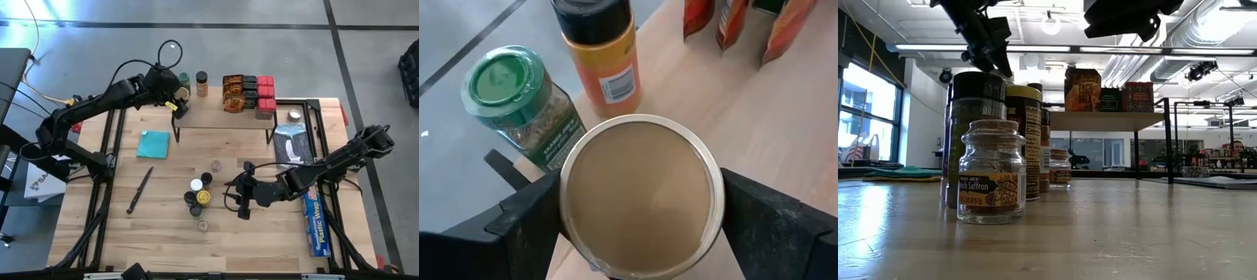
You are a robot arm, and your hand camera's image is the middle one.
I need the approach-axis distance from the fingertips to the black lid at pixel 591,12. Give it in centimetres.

6

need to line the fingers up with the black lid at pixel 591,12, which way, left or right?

left

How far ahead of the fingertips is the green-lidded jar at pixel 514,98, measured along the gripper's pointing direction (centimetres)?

3

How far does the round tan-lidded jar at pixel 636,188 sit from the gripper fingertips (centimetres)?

1

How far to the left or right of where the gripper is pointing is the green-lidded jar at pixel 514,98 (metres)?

left by 0.06

